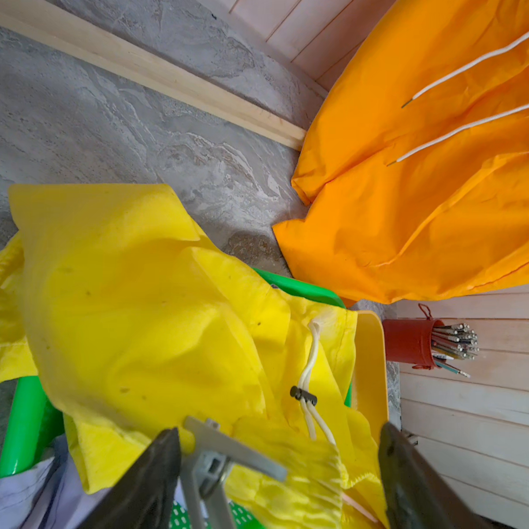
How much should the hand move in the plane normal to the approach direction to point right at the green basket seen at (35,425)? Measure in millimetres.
left by 164 and down by 88
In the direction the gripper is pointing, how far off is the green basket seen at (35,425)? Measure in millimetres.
72
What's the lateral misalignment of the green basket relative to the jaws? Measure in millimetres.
left by 164
